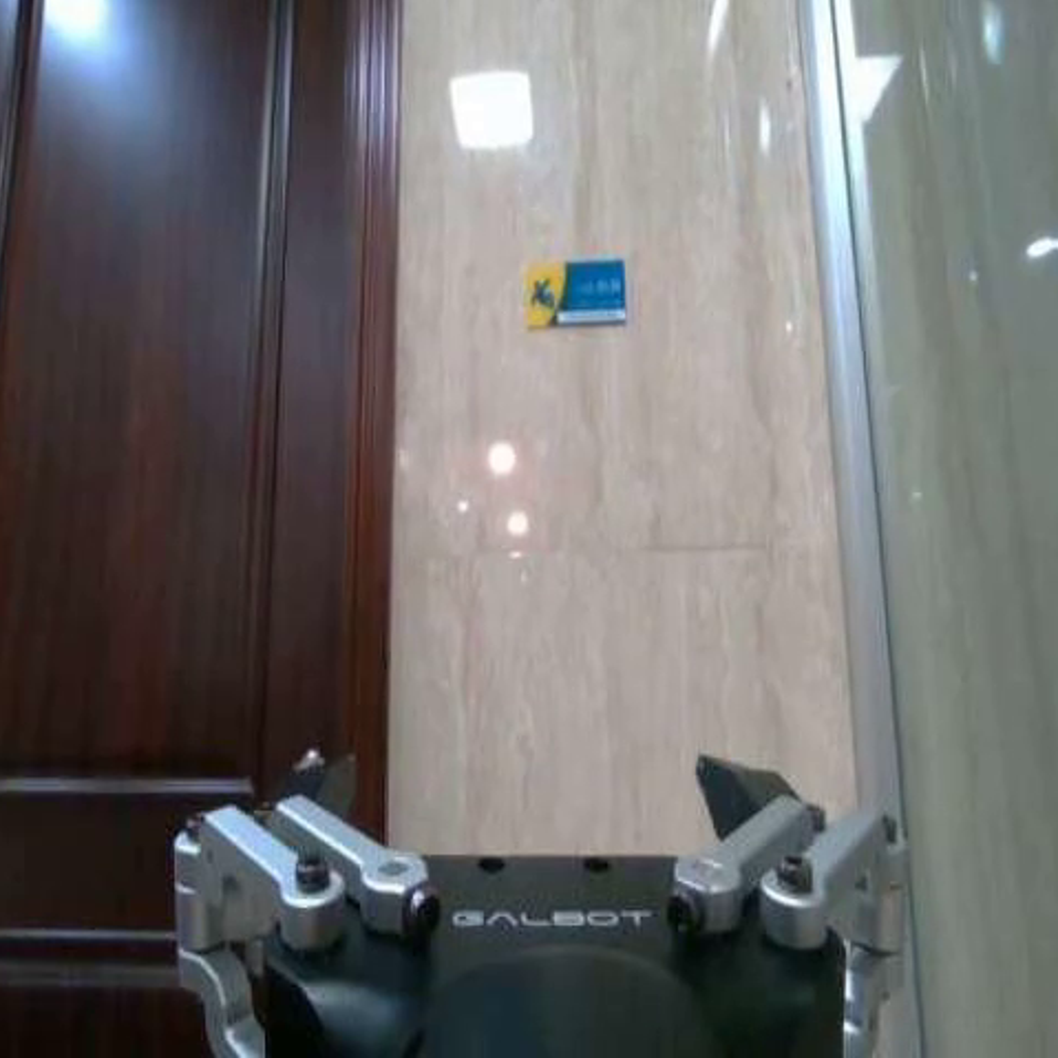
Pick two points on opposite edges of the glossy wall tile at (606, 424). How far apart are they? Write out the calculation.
Physical size ≈ 48.4 cm
Opposite edges: (398, 424), (827, 424)
Apparent size = 827 - 398 = 429 px
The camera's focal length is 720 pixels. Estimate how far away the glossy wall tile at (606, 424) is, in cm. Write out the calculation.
Distance from the camera = focal length · physical size / apparent size = 720 · 48.4 / 429 = 81.2 cm
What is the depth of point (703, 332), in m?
0.82
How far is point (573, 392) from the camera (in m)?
0.82
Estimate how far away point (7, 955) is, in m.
0.87
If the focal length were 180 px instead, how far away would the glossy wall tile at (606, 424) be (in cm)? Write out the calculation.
Distance from the camera = focal length · physical size / apparent size = 180 · 48.4 / 429 = 20.3 cm
